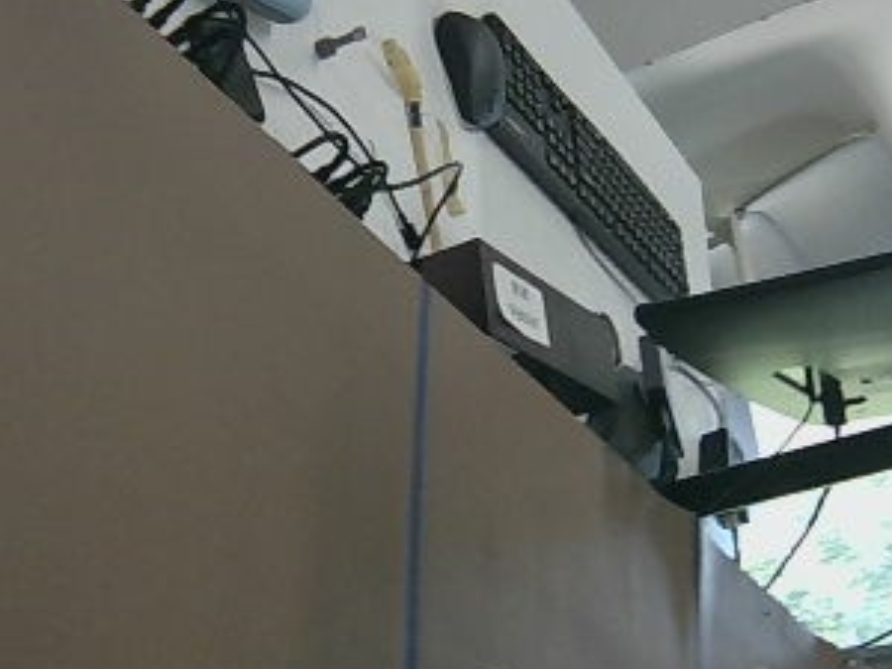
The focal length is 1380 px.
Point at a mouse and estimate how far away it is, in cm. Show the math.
Pixel: (471, 49)
Opposite edges: (457, 12), (493, 122)
Size in the image = √((493 − 457)² + (122 − 12)²) = 116 px
Real size ≈ 10.3 cm
Depth = focal length × real size ÷ size in the image = 1380 × 10.3 ÷ 116 = 122.5 cm
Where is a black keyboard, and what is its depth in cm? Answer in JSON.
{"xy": [551, 138], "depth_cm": 136.9}
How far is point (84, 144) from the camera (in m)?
0.627
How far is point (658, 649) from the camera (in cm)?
103.6
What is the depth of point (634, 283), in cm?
151.3
